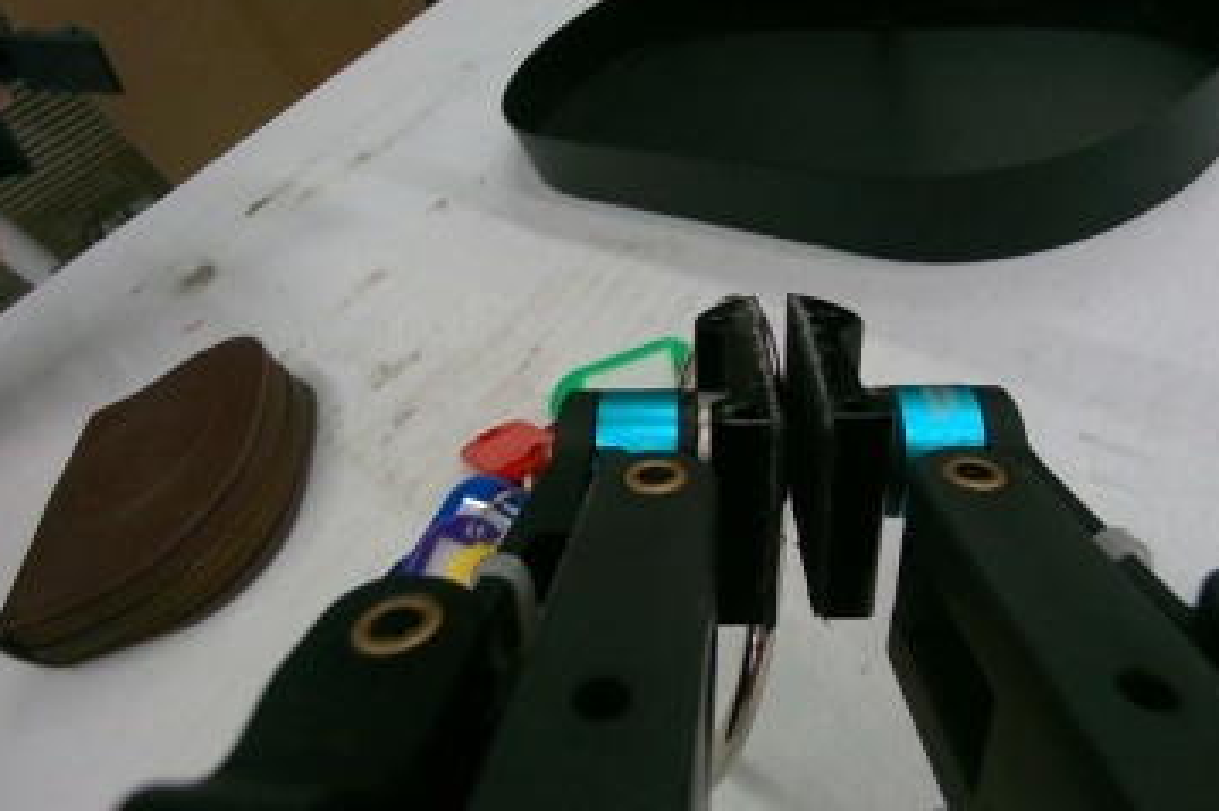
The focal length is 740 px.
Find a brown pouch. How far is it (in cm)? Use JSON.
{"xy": [168, 516], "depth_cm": 21.5}
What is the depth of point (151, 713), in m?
0.203
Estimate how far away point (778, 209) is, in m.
0.236
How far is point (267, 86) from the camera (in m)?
1.629
